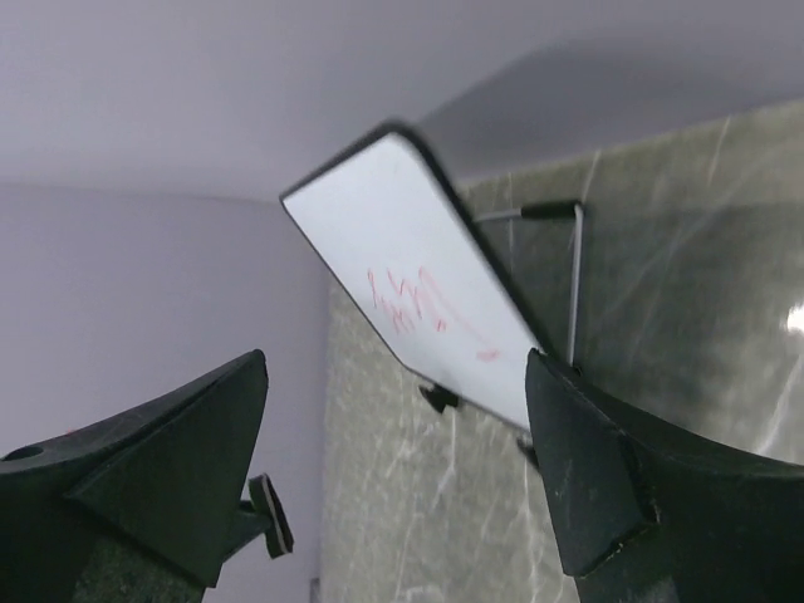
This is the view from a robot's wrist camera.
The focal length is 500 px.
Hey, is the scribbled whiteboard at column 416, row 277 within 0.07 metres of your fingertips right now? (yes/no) no
